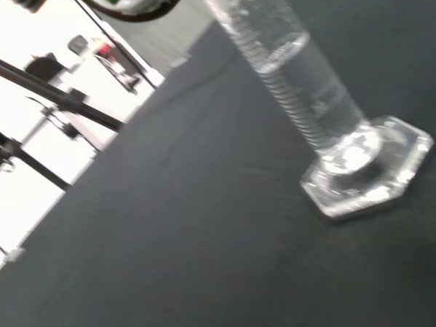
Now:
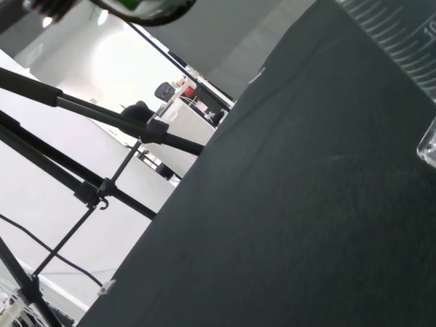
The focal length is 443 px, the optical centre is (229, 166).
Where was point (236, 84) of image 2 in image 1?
[158, 55]
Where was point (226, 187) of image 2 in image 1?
[145, 174]
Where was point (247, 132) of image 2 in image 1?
[168, 122]
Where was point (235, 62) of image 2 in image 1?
[159, 31]
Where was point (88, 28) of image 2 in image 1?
out of view
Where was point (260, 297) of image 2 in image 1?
[170, 283]
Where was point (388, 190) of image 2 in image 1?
[279, 208]
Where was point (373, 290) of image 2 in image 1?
[258, 287]
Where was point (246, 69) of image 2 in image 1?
[169, 40]
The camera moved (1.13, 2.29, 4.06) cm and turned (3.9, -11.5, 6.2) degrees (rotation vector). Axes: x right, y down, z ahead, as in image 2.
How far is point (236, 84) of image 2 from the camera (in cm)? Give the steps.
Same point in image 1: (158, 55)
Lens distortion: small
Without the rotation = (158, 55) rotated by (-3.9, 11.5, -6.2) degrees = (238, 91)
Parallax in y = 91 - 84 = 7 px, too small to triangulate
Depth by eye ≈ 231.2 cm
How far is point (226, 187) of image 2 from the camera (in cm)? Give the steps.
Same point in image 1: (145, 174)
Lens distortion: small
Without the rotation = (145, 174) rotated by (-3.9, 11.5, -6.2) degrees = (238, 208)
Parallax in y = 208 - 187 = 21 px
Pixels from centre = 208 - 166 = 42 px
Depth = (focal length · move down - pixels from centre · move ahead) / parallax = (443 · 2.29 - 42 · 4.06) / 21 = (1014.47 - 170.52) / 21 = 843.95 / 21 = 40.2 cm
